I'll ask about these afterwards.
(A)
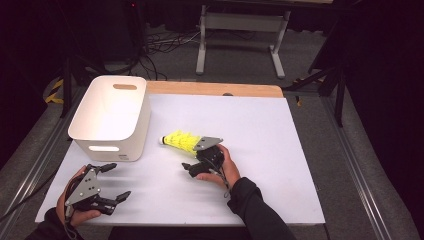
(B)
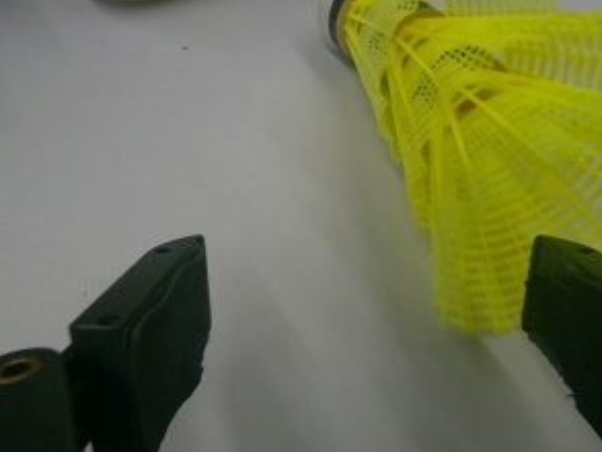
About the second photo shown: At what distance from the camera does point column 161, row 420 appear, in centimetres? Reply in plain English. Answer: 7.0 cm.
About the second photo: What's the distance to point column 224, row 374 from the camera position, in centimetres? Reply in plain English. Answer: Point column 224, row 374 sits about 10.9 cm away.
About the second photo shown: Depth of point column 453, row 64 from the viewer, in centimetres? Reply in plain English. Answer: Maybe 11.0 cm.
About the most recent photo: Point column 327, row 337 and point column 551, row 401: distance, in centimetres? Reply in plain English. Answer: Somewhere around 5.5 cm.
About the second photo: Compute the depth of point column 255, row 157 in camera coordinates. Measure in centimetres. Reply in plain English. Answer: Roughly 14.8 cm from the viewpoint.
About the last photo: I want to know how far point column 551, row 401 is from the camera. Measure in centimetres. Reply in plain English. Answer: Looks like 10.1 cm.
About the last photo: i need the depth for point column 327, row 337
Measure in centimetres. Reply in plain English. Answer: Approximately 11.3 cm.
